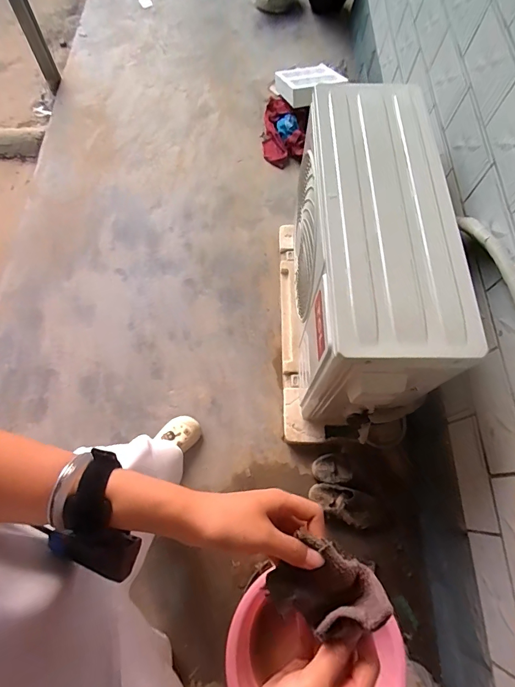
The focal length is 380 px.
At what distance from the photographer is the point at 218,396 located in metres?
1.288

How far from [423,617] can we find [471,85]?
1465 millimetres

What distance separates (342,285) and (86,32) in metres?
2.356

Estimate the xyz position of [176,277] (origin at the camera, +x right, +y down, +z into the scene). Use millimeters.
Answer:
(-312, -257, 1456)

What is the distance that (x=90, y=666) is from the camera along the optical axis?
0.323 meters

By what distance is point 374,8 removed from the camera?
1.892 m

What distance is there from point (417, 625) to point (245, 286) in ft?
3.874

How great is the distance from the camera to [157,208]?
1565mm

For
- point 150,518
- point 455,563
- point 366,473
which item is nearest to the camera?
point 150,518

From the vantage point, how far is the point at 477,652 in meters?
0.887

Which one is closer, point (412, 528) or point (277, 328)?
point (412, 528)

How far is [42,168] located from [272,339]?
1.308 meters

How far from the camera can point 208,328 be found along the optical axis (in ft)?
4.549

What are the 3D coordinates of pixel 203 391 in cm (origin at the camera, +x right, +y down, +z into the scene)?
(-18.4, 16.4, 129.4)

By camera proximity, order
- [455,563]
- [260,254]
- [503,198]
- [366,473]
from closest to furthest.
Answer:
[503,198], [455,563], [366,473], [260,254]

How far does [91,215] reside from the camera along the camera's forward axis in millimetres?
1466

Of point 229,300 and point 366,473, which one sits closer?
point 366,473

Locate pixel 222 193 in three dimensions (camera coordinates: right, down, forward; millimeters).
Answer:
(-150, -642, 1613)

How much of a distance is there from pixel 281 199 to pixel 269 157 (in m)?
0.289

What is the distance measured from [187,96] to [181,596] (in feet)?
7.470

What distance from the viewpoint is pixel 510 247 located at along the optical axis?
2.666ft

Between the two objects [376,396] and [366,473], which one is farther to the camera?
[366,473]

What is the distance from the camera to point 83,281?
1429 millimetres
